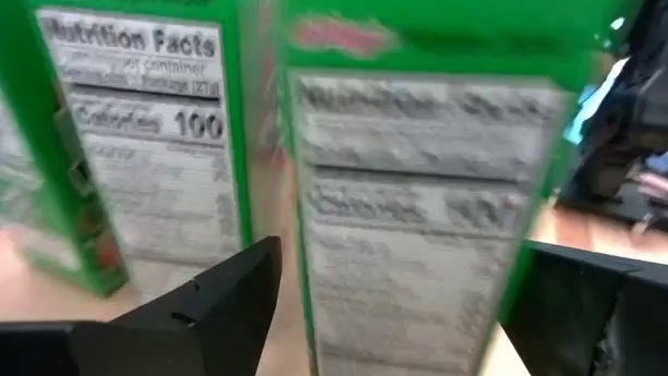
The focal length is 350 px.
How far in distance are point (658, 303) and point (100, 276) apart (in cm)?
16.5

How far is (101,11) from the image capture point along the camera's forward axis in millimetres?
69

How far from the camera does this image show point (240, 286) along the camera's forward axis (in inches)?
2.99

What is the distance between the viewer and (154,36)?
7.0 centimetres

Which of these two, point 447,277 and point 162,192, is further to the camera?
point 162,192

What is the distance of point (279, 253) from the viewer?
0.105 meters

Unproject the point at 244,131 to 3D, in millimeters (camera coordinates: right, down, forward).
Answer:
(-20, -13, 81)

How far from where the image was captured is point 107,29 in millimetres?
71

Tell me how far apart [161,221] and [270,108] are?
45 mm

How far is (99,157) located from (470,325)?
0.097 metres

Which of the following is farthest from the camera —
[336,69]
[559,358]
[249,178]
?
[249,178]

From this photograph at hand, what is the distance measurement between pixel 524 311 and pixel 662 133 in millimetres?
473

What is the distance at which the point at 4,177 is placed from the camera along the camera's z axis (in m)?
0.118

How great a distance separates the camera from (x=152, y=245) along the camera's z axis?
0.346 ft

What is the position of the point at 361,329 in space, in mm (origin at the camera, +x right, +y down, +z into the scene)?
(6, 31, 76)

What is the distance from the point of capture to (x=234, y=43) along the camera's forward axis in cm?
7.0

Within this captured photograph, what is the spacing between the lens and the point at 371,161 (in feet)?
0.178

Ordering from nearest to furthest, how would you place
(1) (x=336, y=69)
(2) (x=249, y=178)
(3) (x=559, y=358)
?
1. (1) (x=336, y=69)
2. (3) (x=559, y=358)
3. (2) (x=249, y=178)

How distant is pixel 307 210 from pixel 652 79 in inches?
19.79

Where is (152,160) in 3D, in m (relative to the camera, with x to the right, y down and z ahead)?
(-0.045, -0.007, 0.088)

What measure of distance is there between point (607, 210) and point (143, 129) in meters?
0.542

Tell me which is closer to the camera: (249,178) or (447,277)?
(447,277)

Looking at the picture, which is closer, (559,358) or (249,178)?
(559,358)
